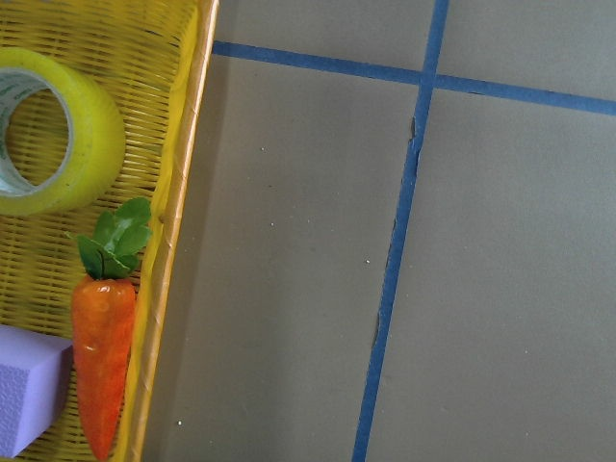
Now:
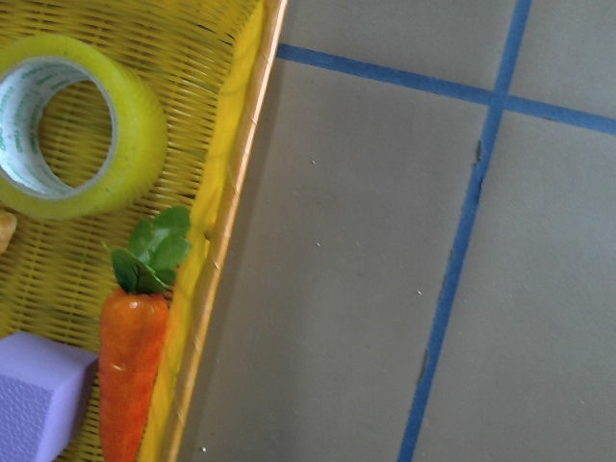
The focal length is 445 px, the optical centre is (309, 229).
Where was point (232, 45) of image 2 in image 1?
[178, 47]
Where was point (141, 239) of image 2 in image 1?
[106, 229]
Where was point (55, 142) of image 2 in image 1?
[22, 148]
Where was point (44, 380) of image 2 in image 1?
[22, 363]
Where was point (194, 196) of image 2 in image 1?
[154, 188]
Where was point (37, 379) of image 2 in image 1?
[15, 363]
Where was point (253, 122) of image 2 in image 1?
[195, 113]
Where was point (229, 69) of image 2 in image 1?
[177, 69]
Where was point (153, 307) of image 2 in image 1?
[119, 291]
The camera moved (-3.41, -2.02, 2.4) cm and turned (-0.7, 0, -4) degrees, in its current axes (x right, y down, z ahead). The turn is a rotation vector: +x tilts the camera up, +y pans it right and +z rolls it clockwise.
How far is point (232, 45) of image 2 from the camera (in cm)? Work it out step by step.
Match in image 1: (178, 47)
Lens distortion: small
Without the rotation = (178, 47) rotated by (0.7, 0, 4) degrees = (191, 32)
Parallax in x = 191 - 232 = -41 px
Pixels from centre = 191 - 309 = -118 px
Depth = (focal length × move right - pixels from centre × move ahead) / parallax = (445 × (-3.41) - (-118) × 2.4) / (-41) = (-1517.45 - (-283.2)) / (-41) = -1234.25 / (-41) = 30.1 cm
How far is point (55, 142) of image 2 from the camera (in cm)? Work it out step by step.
Match in image 1: (22, 148)
Lens distortion: small
Without the rotation = (22, 148) rotated by (0.7, 0, 4) degrees = (28, 122)
Parallax in x = 28 - 55 = -27 px
Pixels from centre = 28 - 309 = -281 px
Depth = (focal length × move right - pixels from centre × move ahead) / parallax = (445 × (-3.41) - (-281) × 2.4) / (-27) = (-1517.45 - (-674.4)) / (-27) = -843.05 / (-27) = 31.2 cm
